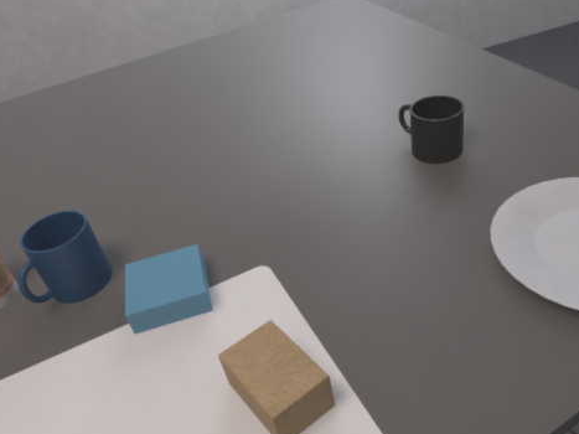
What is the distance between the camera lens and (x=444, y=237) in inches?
30.54

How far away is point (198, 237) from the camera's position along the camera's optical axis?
87.4 cm

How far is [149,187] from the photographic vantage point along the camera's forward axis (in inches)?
39.92

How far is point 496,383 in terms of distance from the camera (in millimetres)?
583

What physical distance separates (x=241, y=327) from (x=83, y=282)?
24.5 cm

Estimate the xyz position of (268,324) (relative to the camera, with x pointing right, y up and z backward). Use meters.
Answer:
(-0.024, -0.122, -0.633)

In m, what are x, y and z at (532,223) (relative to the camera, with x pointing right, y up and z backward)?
(0.334, -0.009, -0.756)

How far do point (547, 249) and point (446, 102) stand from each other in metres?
0.326

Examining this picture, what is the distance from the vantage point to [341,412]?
589 millimetres

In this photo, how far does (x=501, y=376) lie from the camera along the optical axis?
589mm

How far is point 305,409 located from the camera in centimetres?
56.4

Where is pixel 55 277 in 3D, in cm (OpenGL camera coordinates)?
(-31.9, -8.2, -77.3)

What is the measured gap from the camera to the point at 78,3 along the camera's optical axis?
103.05 inches

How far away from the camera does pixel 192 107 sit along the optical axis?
1250mm
